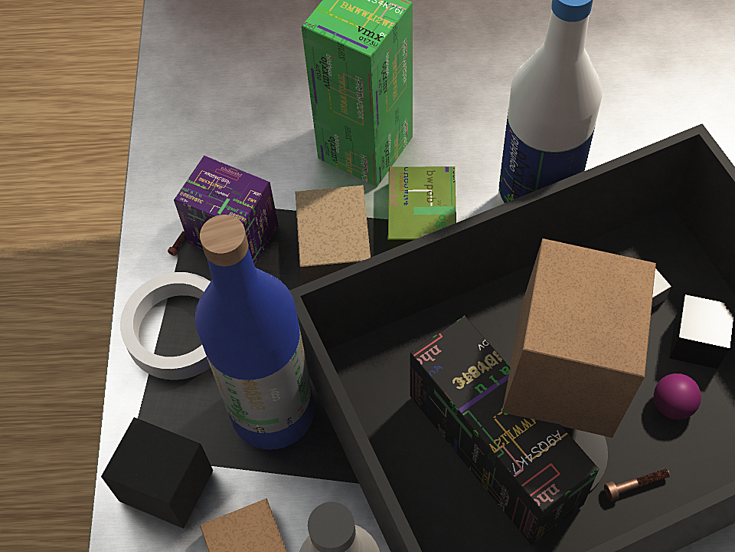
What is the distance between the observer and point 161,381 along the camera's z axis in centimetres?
101.1

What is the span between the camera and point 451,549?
923mm

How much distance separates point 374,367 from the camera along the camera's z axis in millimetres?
1007

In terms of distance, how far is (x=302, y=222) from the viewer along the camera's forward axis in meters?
1.048

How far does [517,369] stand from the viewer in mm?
821

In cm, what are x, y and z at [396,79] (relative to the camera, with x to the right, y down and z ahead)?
(2.6, -18.0, 101.5)

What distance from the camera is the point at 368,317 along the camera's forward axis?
39.32 inches

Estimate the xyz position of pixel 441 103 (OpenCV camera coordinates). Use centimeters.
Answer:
(7.7, -18.0, 115.6)

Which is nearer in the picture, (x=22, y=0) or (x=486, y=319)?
(x=486, y=319)

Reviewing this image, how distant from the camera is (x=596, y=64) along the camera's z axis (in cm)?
117.5

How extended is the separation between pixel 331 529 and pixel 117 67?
1.462 metres

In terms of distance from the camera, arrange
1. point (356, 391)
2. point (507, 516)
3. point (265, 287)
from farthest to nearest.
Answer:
point (356, 391)
point (507, 516)
point (265, 287)

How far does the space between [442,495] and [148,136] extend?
1.597 ft

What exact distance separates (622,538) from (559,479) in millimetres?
69

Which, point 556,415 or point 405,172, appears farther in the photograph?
point 405,172

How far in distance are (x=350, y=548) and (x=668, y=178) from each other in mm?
500

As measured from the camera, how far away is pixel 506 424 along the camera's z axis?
874 mm
